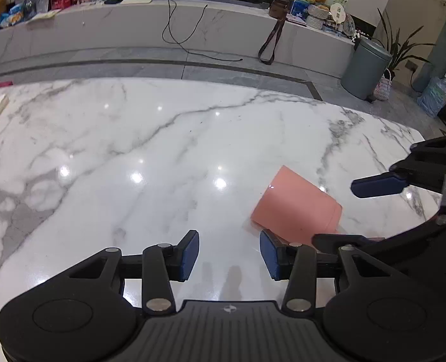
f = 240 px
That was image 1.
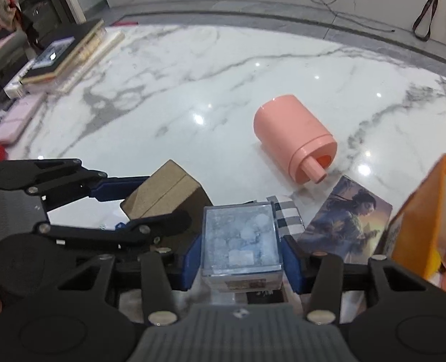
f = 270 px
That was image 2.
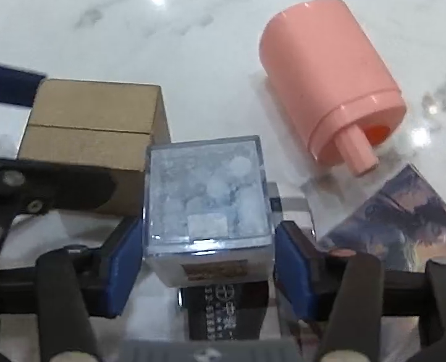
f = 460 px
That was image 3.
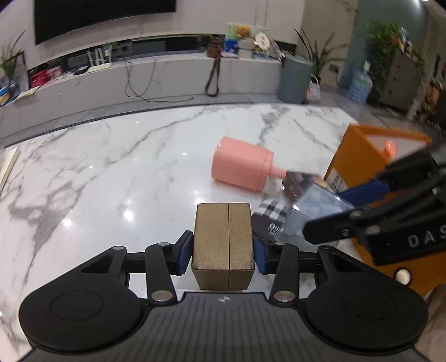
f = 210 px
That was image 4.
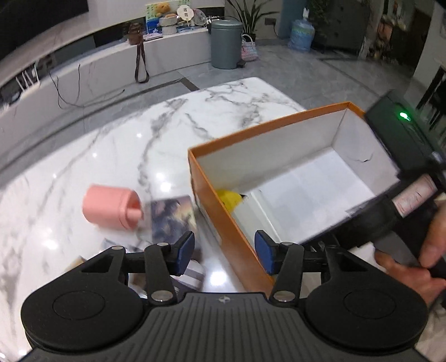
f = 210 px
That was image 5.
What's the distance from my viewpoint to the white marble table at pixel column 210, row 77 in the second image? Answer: 1.2 ft or so.
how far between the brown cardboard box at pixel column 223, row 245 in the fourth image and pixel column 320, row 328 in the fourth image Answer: Close to 0.3 ft.
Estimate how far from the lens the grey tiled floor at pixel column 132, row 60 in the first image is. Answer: Estimated at 3.9 ft.
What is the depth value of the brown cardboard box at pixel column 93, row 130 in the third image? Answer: Close to 0.6 ft.
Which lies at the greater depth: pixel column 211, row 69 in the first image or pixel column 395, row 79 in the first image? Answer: Pixel column 395, row 79 in the first image is the more distant one.
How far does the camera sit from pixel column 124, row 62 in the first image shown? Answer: I'd estimate 3.8 ft.
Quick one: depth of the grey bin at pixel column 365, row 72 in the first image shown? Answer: The depth is 4.1 ft.
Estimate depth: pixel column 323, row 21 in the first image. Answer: Pixel column 323, row 21 in the first image sits about 4.1 ft away.
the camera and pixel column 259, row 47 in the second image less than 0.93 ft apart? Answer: No
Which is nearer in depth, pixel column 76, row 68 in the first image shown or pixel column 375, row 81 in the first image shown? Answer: Going with pixel column 76, row 68 in the first image shown.
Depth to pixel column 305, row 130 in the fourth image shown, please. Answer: That's 1.4 ft.
